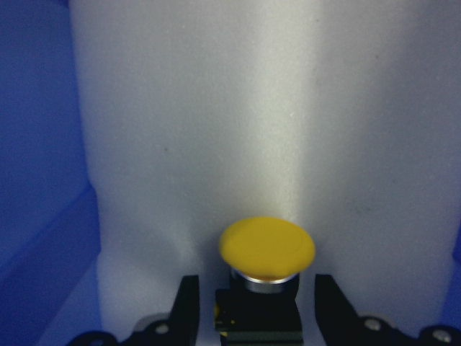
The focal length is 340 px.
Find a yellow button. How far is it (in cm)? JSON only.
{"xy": [266, 248], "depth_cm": 14.5}
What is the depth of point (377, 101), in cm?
14.4
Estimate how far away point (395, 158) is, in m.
0.152
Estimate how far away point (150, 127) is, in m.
0.146
